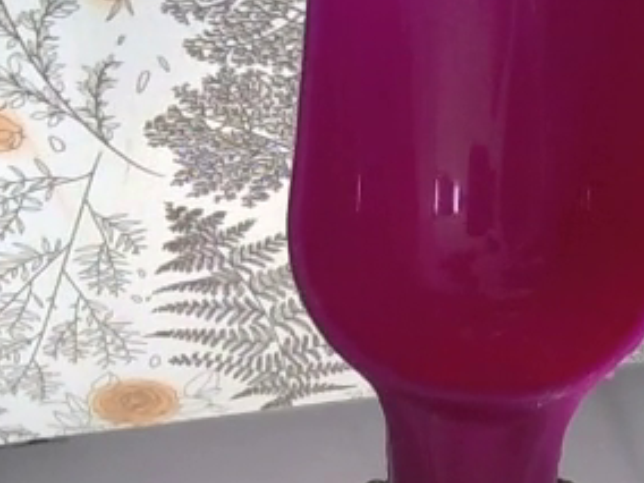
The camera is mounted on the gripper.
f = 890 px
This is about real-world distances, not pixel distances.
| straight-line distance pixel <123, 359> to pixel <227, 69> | 16.9 cm |
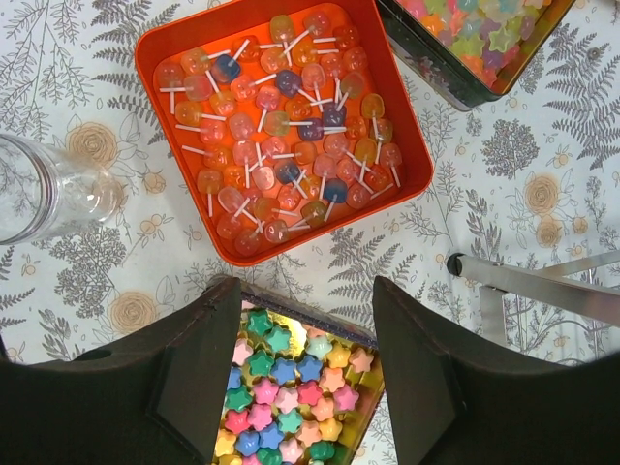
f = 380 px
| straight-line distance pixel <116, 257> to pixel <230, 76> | 18.3 cm |
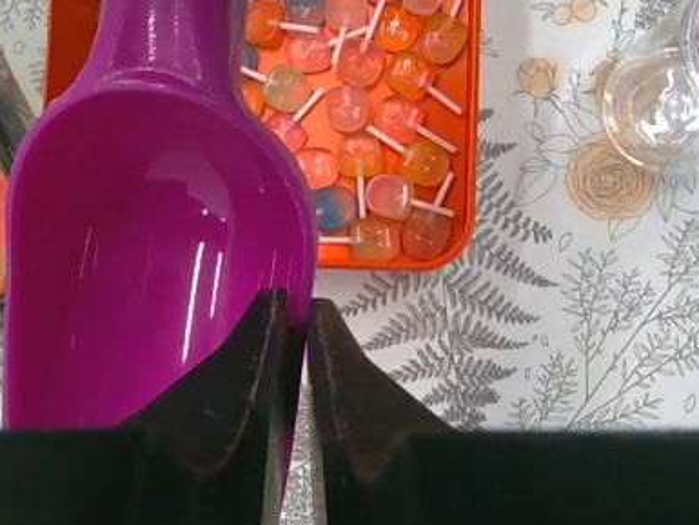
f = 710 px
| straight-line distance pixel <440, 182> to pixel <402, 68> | 5.6 cm |
